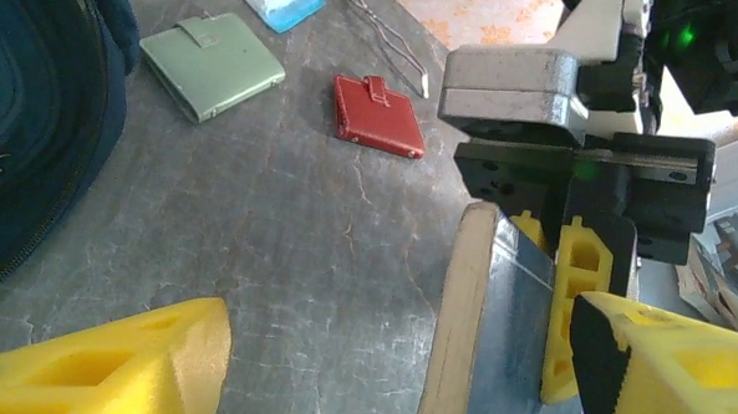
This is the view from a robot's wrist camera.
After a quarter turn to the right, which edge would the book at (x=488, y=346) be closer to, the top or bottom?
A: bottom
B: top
A
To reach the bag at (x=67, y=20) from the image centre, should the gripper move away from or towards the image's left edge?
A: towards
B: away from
A
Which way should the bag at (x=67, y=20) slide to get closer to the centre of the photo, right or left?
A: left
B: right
B
